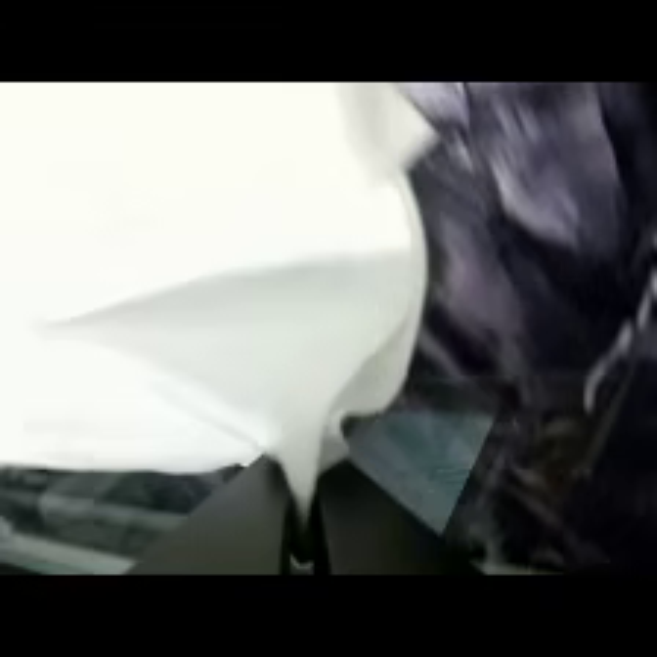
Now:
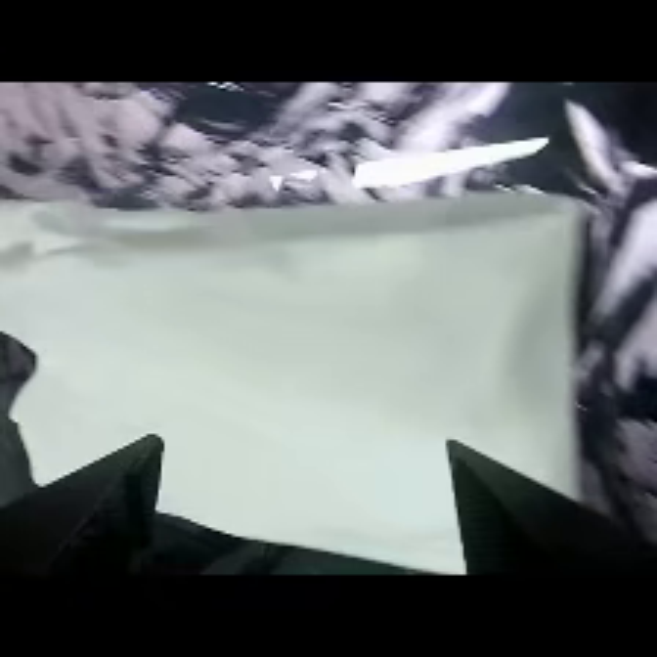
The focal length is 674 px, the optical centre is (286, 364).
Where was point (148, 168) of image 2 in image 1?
out of view
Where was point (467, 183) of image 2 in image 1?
out of view
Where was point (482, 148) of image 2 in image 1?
out of view
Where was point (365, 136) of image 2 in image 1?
out of view
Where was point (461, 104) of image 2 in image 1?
out of view
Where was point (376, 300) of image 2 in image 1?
out of view
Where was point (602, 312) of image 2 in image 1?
out of view
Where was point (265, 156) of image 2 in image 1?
out of view
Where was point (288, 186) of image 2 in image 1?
out of view
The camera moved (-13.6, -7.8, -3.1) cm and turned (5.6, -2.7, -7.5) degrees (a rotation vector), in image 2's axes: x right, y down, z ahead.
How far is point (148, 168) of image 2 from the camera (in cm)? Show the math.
Same point in image 1: out of view, so can't triangulate
Depth by eye ~ 33.9 cm
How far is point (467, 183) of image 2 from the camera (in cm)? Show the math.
Same point in image 1: out of view, so can't triangulate
Depth by eye ~ 24.3 cm
